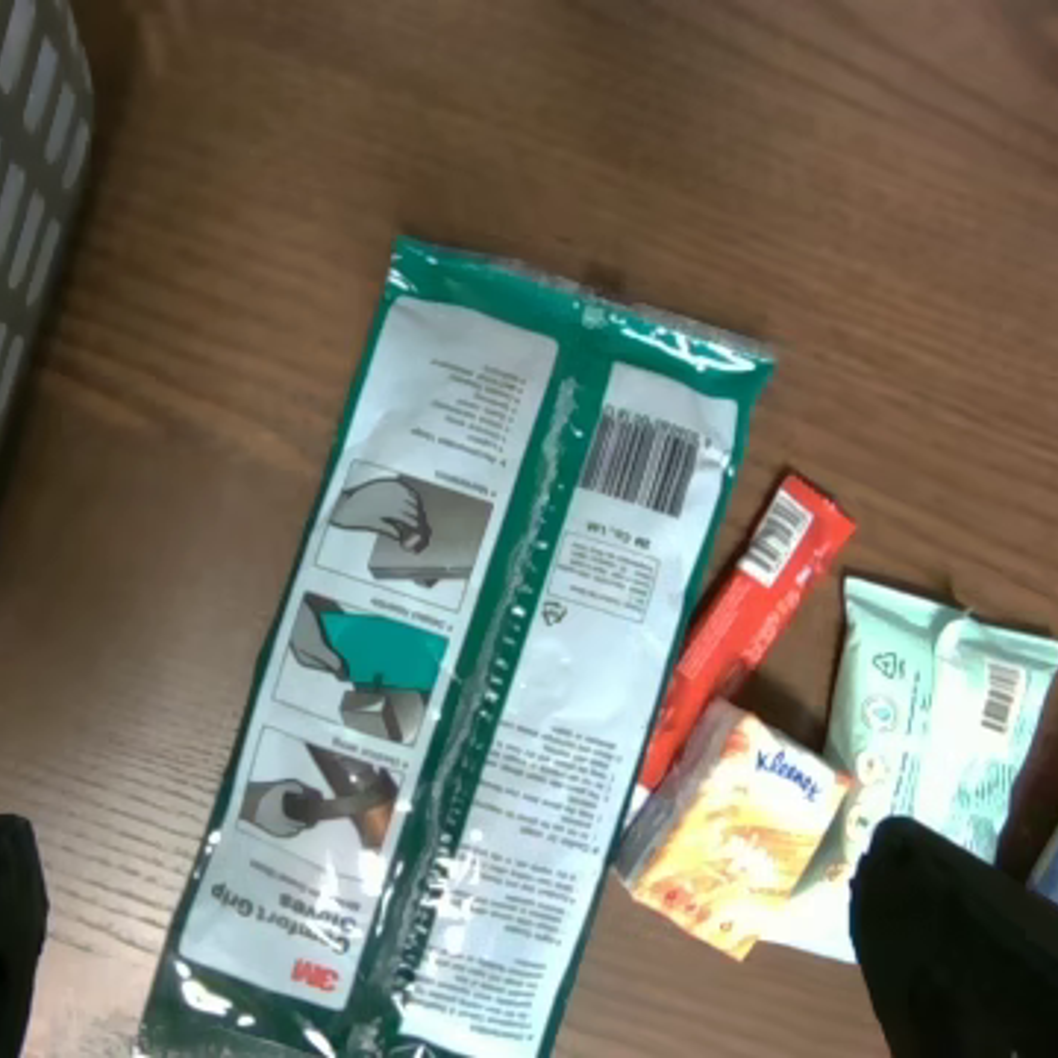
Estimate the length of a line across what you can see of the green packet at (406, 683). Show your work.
Real size ≈ 13.1 cm
Edge pixels: (267, 638), (636, 758)
Size in the image = √((636 − 267)² + (758 − 638)²) = 388 px
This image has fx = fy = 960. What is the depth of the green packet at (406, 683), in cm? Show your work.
Depth = focal length × real size / size in the image = 960 × 13.1 / 388 = 32.4 cm
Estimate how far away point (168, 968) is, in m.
0.32
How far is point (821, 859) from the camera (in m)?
0.33
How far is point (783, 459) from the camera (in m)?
0.35
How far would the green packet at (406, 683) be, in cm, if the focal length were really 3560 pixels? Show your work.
Depth = focal length × real size / size in the image = 3560 × 13.1 / 388 = 120.2 cm
